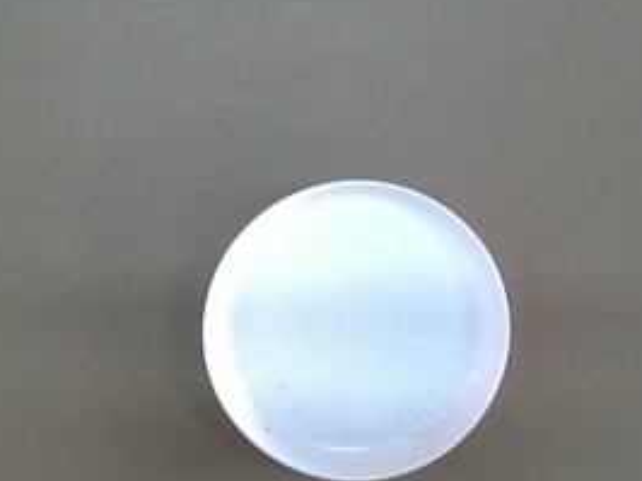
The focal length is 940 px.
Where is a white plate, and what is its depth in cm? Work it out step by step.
Location: (358, 313)
Edge pixels: (203, 331), (510, 331)
Size in the image = 510 - 203 = 307 px
Physical size: about 18.5 cm
Depth = focal length * physical size / size in the image = 940 * 18.5 / 307 = 56.6 cm
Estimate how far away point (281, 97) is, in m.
0.56
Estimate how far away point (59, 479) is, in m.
0.60
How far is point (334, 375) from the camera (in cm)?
58.2
